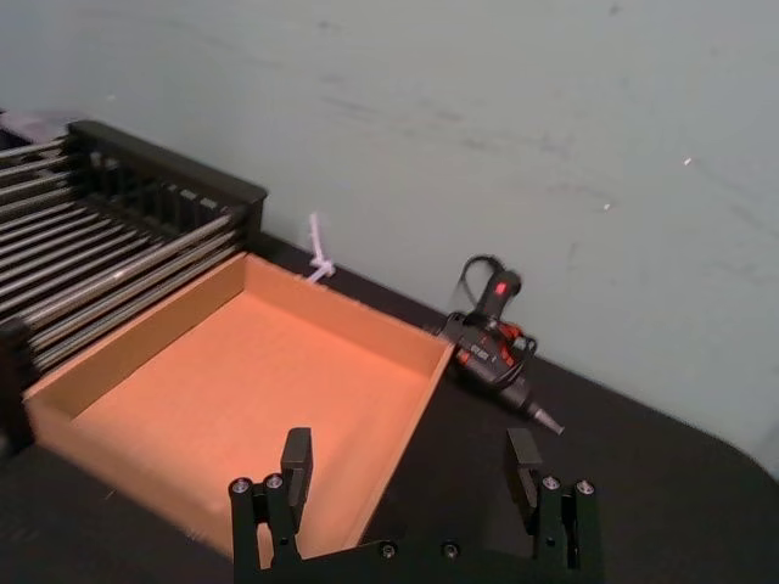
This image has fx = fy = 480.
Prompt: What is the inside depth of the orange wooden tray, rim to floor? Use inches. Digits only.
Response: 1.4

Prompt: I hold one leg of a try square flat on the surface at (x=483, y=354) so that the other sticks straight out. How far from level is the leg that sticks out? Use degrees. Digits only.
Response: 57

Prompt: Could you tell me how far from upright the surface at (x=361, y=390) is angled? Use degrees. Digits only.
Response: 89

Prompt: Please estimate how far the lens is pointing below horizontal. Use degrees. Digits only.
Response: 34

